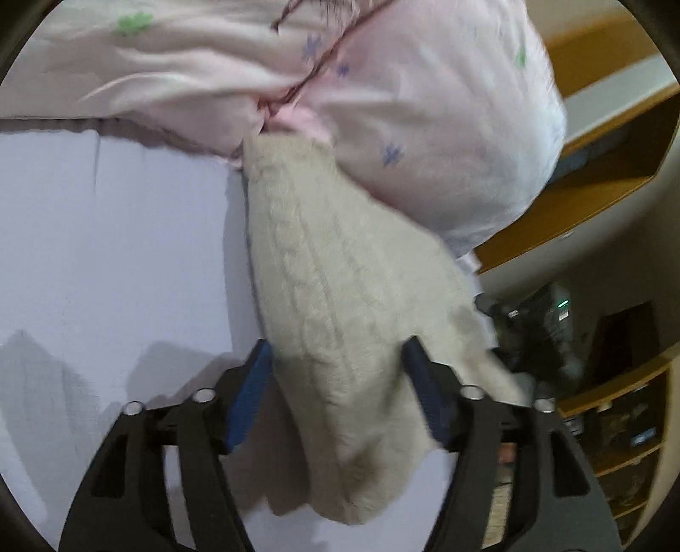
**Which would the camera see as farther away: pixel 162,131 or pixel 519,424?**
pixel 162,131

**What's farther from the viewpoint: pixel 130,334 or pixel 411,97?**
pixel 411,97

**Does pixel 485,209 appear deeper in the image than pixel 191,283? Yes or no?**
yes

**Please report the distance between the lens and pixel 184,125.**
around 0.120 m

